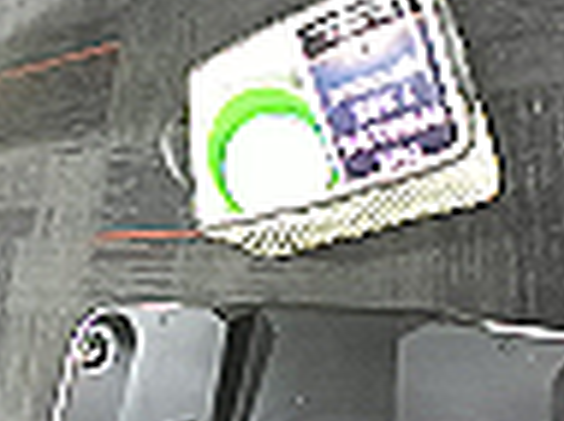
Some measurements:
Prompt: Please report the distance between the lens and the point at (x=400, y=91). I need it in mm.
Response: 656

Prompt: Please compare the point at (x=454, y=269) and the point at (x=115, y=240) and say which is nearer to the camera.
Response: point at (x=454, y=269)

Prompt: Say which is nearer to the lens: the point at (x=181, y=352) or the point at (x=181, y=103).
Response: point at (x=181, y=352)

